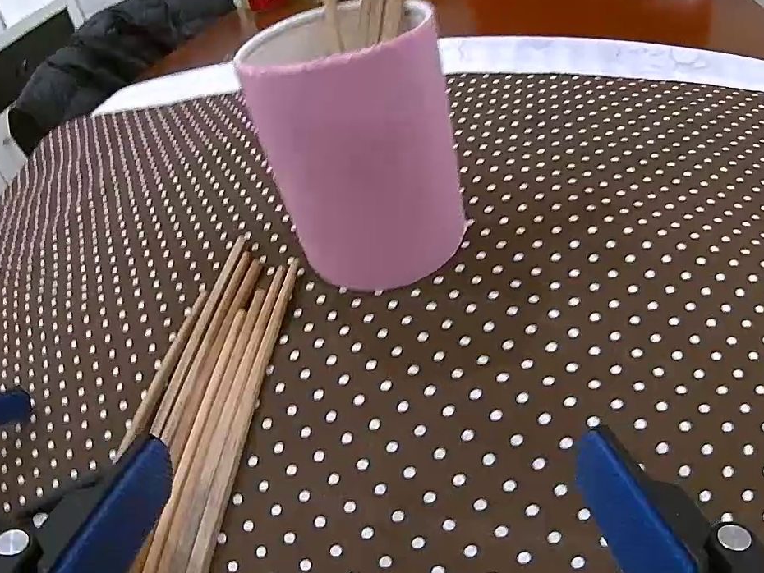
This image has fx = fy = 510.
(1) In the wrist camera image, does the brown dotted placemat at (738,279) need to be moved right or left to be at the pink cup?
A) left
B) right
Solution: A
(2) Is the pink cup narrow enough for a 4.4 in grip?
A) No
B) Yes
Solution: B
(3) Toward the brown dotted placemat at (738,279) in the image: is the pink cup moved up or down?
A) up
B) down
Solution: B
